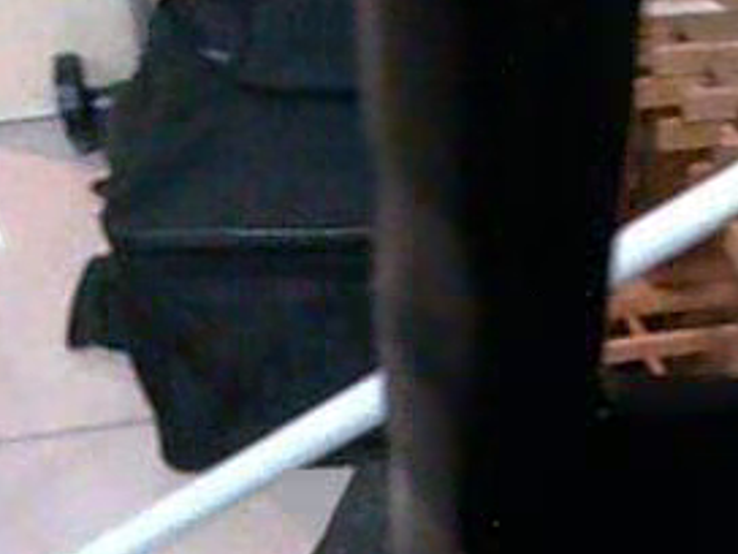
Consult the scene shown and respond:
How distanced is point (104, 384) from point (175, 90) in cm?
27.7

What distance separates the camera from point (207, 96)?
3.316 feet

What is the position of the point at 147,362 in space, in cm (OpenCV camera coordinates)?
(-17.7, 7.2, 93.1)

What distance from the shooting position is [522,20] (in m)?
0.048

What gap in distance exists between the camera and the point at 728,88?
0.535 m

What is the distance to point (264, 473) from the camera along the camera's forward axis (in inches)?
20.57

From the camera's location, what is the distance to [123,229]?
0.843 m

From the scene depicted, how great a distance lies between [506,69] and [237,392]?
0.871 m

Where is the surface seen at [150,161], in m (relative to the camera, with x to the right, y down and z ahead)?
(-0.169, -0.088, 0.920)

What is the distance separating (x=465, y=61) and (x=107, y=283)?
44.50 inches

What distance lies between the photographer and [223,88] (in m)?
1.026

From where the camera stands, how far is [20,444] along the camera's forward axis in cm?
101.1

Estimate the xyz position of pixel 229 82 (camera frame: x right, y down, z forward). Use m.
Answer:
(-0.119, -0.168, 1.031)

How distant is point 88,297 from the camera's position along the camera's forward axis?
1138 millimetres

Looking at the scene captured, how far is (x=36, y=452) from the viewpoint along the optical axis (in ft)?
3.291
